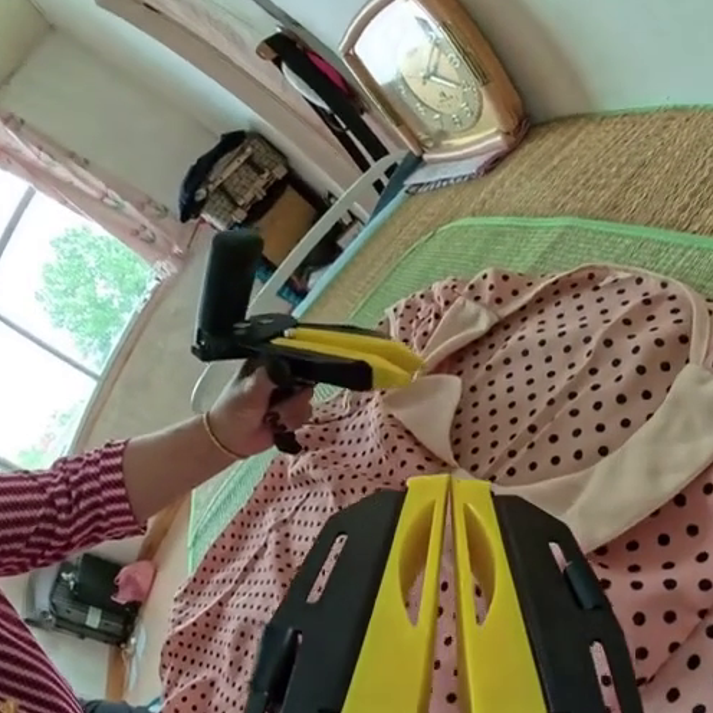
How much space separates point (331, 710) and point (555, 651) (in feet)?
0.138

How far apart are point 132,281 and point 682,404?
3.539 metres

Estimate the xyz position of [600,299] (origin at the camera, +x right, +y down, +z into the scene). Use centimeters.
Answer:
(20.7, -6.2, 32.2)

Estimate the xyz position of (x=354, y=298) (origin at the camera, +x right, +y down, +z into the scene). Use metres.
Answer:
(-0.006, -0.114, 0.823)

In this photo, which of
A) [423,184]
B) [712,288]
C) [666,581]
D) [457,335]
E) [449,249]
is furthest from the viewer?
[423,184]

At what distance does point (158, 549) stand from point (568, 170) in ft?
13.499

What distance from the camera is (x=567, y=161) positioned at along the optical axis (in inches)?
21.10

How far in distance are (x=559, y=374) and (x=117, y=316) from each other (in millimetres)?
3566

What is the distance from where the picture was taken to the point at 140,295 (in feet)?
10.263

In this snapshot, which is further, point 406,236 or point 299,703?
point 406,236

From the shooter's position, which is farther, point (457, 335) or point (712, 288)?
point (457, 335)

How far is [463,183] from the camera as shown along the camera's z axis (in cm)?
78.0

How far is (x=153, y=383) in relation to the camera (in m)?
3.107

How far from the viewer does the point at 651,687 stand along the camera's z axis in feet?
0.372

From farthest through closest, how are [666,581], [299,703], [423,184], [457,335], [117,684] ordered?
[117,684] > [423,184] > [457,335] > [666,581] > [299,703]

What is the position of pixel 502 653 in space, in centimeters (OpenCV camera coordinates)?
(2.5, 5.1, 5.5)

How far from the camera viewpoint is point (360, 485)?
1.289ft

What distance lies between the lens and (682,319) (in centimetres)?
23.8

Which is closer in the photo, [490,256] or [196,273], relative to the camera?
[490,256]

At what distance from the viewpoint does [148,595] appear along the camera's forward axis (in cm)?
299.5

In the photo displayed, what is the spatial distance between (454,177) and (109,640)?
14.283 ft

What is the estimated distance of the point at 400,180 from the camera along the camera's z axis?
1072 millimetres

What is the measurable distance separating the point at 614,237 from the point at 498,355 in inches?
6.85
